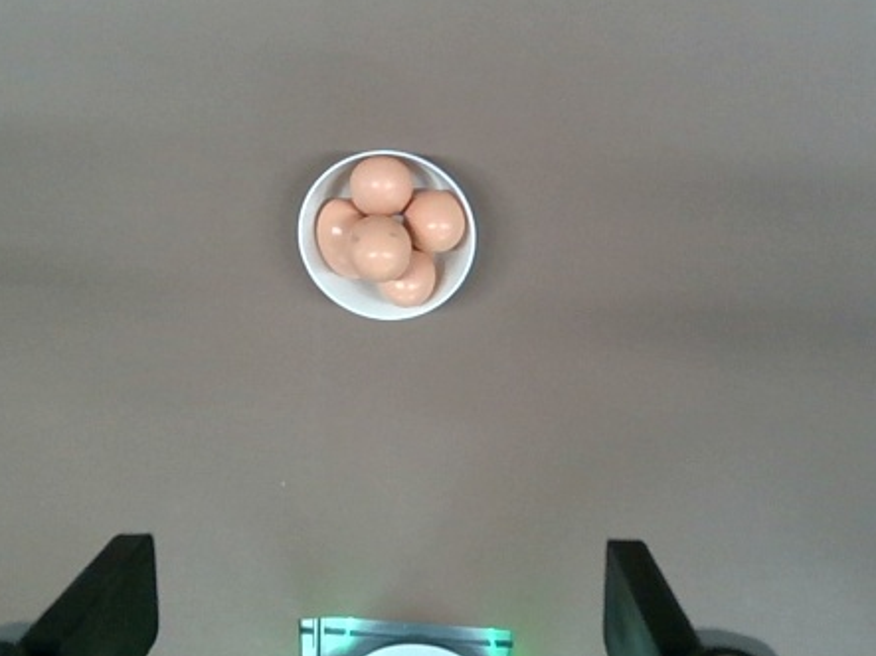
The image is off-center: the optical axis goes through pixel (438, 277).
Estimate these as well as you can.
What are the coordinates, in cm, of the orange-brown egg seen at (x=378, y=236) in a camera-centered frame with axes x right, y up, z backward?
(-3.7, 2.6, -48.4)

